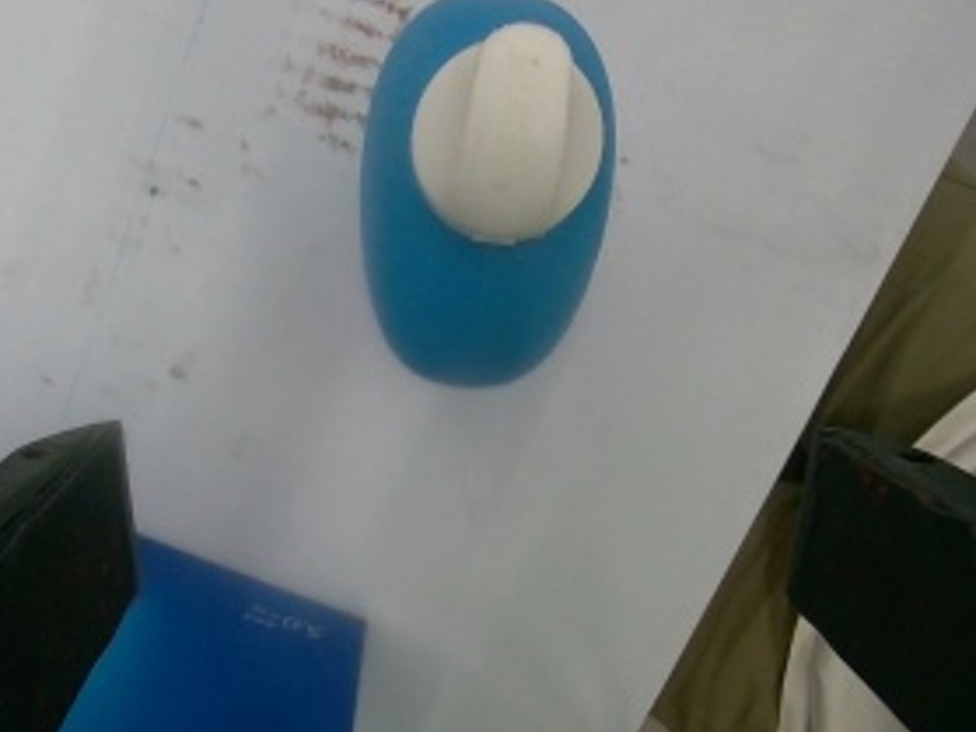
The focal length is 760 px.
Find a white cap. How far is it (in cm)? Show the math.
Position in the image: (505, 131)
Endpoints: (423, 193), (588, 88)
Apparent size = √((588 - 423)² + (193 - 88)²) = 196 px
Real size ≈ 3.1 cm
Depth = focal length × real size / apparent size = 760 × 3.1 / 196 = 12.0 cm
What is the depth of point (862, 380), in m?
0.448
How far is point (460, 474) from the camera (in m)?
0.325
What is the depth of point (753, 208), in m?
0.305
